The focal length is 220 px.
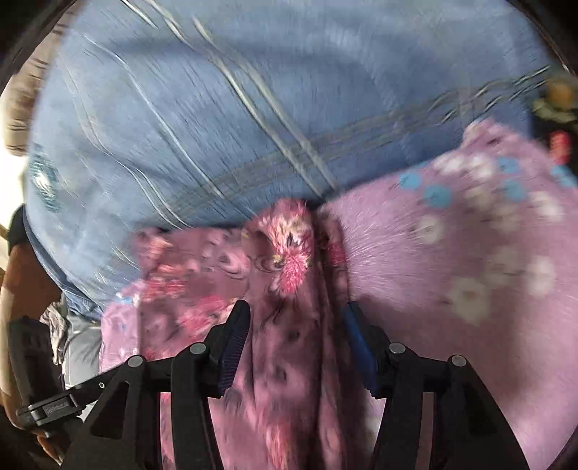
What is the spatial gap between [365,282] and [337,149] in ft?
0.299

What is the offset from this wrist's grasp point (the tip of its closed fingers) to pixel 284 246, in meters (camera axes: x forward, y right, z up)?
(0.022, -0.006, 0.036)

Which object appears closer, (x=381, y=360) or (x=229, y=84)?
(x=381, y=360)

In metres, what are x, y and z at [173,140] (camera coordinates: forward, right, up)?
(0.144, -0.094, 0.084)

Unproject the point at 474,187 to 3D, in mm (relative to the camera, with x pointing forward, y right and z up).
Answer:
(105, 119, 38)

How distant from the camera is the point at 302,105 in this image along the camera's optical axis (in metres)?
0.121

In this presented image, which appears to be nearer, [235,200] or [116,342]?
[235,200]

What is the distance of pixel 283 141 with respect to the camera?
14.1cm

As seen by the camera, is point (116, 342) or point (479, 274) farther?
point (116, 342)

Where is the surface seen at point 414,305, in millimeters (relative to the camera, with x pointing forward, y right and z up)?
(103, 65, -31)

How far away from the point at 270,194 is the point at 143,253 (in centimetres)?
15.5

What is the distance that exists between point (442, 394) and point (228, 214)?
0.196 m

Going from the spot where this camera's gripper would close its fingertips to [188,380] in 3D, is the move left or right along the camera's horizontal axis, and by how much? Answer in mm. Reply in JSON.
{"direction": "left", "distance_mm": 35}

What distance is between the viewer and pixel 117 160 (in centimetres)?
16.0

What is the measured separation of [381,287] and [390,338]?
3.0cm

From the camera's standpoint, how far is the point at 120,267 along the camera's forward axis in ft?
0.947

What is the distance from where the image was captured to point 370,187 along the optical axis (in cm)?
15.5

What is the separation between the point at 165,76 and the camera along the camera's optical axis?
0.107 m

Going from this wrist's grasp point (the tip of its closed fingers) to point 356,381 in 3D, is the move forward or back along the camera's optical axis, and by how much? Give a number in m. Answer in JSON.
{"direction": "back", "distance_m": 0.030}

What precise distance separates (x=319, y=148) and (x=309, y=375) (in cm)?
13.9

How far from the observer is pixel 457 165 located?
0.119 metres

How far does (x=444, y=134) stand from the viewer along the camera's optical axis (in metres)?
0.121

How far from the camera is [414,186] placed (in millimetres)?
134

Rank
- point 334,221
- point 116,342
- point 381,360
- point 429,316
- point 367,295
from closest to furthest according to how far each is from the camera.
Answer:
point 381,360 < point 429,316 < point 367,295 < point 334,221 < point 116,342

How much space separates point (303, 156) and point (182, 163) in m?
0.099

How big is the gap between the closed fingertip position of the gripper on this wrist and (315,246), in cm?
4.2

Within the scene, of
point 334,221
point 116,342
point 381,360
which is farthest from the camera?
point 116,342
